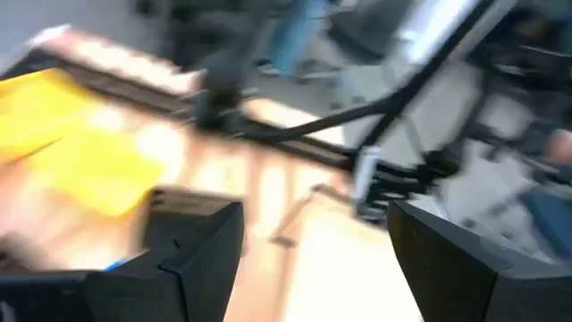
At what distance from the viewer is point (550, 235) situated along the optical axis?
1745 millimetres

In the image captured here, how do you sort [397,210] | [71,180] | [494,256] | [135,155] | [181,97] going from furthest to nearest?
[181,97]
[135,155]
[71,180]
[397,210]
[494,256]

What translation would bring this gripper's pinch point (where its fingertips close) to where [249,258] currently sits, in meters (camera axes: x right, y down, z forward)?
(-0.078, 0.147, 0.396)

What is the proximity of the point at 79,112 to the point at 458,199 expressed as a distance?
2.74 meters

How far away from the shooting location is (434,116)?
272.6 centimetres

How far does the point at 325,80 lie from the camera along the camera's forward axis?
108.94 inches

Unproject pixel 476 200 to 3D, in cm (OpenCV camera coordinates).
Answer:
(169.4, 33.1, 258.2)

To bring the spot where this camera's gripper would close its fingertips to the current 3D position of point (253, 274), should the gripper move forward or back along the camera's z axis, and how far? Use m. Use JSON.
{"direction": "forward", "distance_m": 0.383}

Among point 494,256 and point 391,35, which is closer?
point 494,256

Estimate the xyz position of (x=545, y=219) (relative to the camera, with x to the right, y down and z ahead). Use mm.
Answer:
(1600, 345, 1781)

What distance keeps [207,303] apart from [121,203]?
47.4cm

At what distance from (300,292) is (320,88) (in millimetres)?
2343

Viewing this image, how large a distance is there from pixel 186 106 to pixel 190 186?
8.35 inches

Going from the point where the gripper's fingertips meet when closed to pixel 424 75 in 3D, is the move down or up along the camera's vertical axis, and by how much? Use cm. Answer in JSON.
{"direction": "up", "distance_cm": 20.3}

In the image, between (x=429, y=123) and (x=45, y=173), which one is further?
(x=429, y=123)

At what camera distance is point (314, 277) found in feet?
1.75

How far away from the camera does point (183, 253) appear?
6.6cm

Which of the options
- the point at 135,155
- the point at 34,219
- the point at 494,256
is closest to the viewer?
the point at 494,256

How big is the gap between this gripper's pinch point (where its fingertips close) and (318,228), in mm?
516

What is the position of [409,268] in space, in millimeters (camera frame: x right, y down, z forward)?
(38, 33, 91)

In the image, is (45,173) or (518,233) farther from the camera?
(518,233)

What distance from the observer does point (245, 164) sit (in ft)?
2.08

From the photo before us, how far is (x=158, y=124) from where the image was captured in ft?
1.97

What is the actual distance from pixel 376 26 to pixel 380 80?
0.65m

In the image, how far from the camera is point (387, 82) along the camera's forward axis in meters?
3.28

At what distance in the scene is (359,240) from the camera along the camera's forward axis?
0.64 meters
